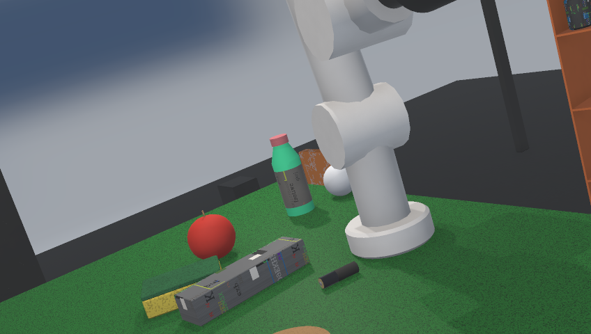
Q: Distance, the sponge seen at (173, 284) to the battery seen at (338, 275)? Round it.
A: 22 centimeters
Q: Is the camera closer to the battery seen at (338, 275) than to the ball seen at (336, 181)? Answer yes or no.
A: yes
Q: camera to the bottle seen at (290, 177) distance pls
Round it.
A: 111 centimeters
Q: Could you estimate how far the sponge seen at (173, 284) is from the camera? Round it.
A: 87 centimeters
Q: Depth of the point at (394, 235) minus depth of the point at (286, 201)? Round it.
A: -31 centimeters
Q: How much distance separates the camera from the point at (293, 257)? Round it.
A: 88 centimeters
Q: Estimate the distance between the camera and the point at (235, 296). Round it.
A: 82 centimeters
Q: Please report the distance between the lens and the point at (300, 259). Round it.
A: 89 centimeters
